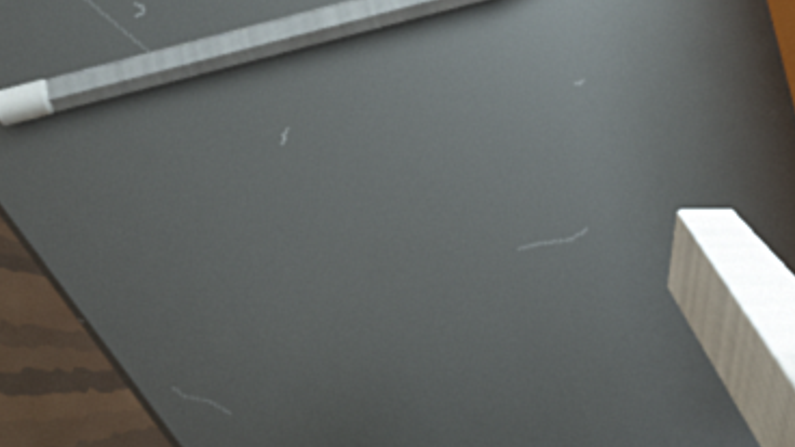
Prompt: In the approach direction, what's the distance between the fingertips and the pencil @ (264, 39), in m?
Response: 0.085 meters

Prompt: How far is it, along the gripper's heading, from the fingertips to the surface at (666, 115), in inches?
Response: 2.9 inches

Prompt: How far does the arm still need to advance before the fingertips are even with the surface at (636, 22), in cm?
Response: 8.4 centimeters

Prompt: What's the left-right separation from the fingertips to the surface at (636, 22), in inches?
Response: Right 2.6 inches

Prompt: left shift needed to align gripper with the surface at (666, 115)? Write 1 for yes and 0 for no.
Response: 0

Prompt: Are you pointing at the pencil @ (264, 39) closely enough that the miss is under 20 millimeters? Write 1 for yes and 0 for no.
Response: 1

